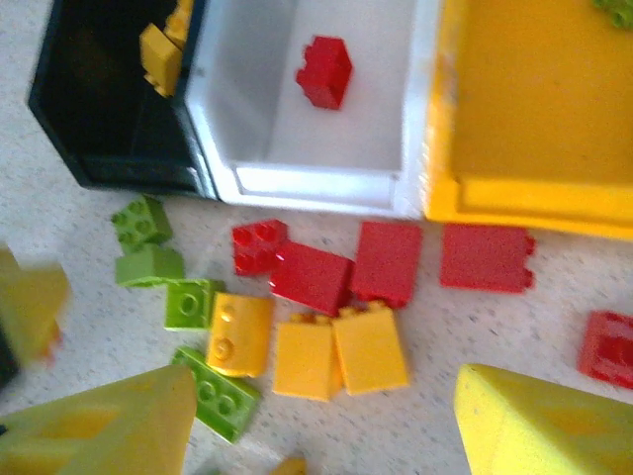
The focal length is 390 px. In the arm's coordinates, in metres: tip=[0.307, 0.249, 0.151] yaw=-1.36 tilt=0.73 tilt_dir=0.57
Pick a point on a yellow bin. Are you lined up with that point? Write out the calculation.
Yellow bin: pixel (530, 128)
Where the gripper would land if lowered straight down: (387, 353)
Error right in the picture ~ 0.082 m
Error up in the picture ~ 0.121 m
Picture right, in the arm's axes = (cos(yaw), sin(yaw)) = (cos(-1.36), sin(-1.36)) = (0.209, -0.978)
Picture up, in the arm's axes = (-sin(yaw), cos(yaw)) = (0.978, 0.209)
Move = error right * picture right + error up * picture up = 0.082 * (0.209, -0.978) + 0.121 * (0.978, 0.209) = (0.135, -0.055) m
Target = tip + move = (0.307, 0.249) + (0.135, -0.055) = (0.442, 0.194) m
Distance to move = sqrt(0.135**2 + (-0.055)**2) = 0.146 m
Lined up (within 0.02 m)? 0.146 >= 0.02, so no
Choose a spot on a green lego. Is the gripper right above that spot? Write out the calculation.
Green lego: pixel (141, 223)
Where the gripper would land if lowered straight down: (387, 353)
Error right in the picture ~ -0.167 m
Error up in the picture ~ 0.085 m
Picture right, in the arm's axes = (cos(yaw), sin(yaw)) = (cos(-1.36), sin(-1.36)) = (0.209, -0.978)
Picture up, in the arm's axes = (-sin(yaw), cos(yaw)) = (0.978, 0.209)
Move = error right * picture right + error up * picture up = -0.167 * (0.209, -0.978) + 0.085 * (0.978, 0.209) = (0.048, 0.181) m
Target = tip + move = (0.307, 0.249) + (0.048, 0.181) = (0.355, 0.430) m
Distance to move = sqrt(0.048**2 + 0.181**2) = 0.187 m
Lined up (within 0.02 m)? 0.187 >= 0.02, so no
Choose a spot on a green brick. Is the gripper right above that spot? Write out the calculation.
Green brick: pixel (190, 297)
Where the gripper would land if lowered straight down: (387, 353)
Error right in the picture ~ -0.126 m
Error up in the picture ~ 0.032 m
Picture right, in the arm's axes = (cos(yaw), sin(yaw)) = (cos(-1.36), sin(-1.36)) = (0.209, -0.978)
Picture up, in the arm's axes = (-sin(yaw), cos(yaw)) = (0.978, 0.209)
Move = error right * picture right + error up * picture up = -0.126 * (0.209, -0.978) + 0.032 * (0.978, 0.209) = (0.005, 0.130) m
Target = tip + move = (0.307, 0.249) + (0.005, 0.130) = (0.312, 0.379) m
Distance to move = sqrt(0.005**2 + 0.130**2) = 0.130 m
Lined up (within 0.02 m)? 0.130 >= 0.02, so no
